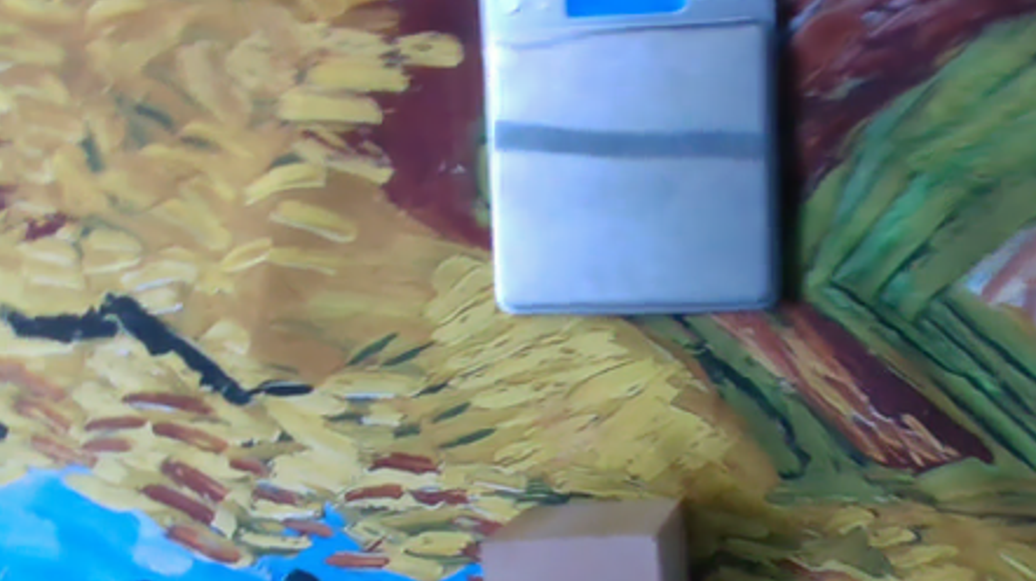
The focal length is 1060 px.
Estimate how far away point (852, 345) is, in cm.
36.8
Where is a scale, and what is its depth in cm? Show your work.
Pixel: (626, 40)
Edges: (487, 142), (775, 129)
Size in the image = √((775 − 487)² + (142 − 129)²) = 288 px
Actual size ≈ 10.1 cm
Distance = focal length × actual size ÷ size in the image = 1060 × 10.1 ÷ 288 = 37.2 cm
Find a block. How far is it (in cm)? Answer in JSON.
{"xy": [584, 558], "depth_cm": 33.0}
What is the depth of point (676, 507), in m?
0.370
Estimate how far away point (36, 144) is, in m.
0.415
